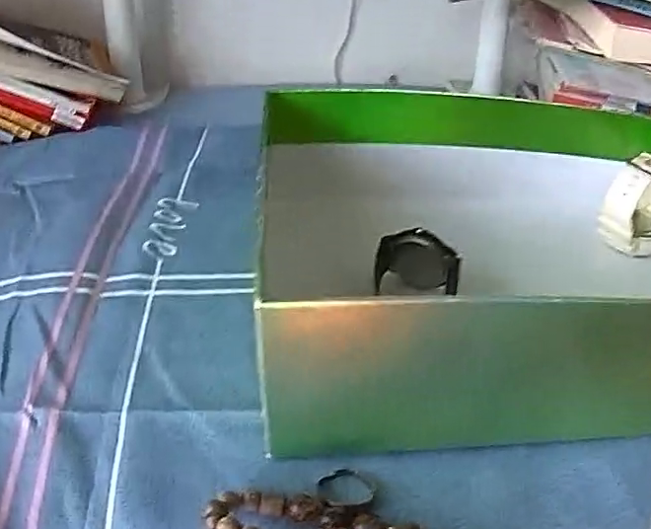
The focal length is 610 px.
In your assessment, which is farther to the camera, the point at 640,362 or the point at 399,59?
the point at 399,59

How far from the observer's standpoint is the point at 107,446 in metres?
0.220

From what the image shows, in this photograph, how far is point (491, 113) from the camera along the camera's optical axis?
35.1cm

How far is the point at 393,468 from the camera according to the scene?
214mm

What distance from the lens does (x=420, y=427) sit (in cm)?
20.9

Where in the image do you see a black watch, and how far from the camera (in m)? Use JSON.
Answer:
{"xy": [415, 264], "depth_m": 0.297}

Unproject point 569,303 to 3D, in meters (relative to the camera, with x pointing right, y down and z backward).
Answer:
(0.076, 0.010, -0.180)

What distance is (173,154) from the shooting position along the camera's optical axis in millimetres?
432

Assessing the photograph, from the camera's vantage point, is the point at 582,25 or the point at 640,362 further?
the point at 582,25

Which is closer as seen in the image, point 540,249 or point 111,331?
point 111,331

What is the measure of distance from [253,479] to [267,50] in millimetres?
502

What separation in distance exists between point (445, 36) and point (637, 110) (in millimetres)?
263

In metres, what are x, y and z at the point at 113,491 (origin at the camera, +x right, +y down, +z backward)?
(-0.079, 0.080, -0.202)

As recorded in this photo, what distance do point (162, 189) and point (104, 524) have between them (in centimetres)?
24.8

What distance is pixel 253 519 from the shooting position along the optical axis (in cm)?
19.3

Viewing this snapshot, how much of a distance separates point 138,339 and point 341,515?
0.436 feet

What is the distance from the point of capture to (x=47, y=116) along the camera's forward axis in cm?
47.1

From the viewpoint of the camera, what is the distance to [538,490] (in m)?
0.206
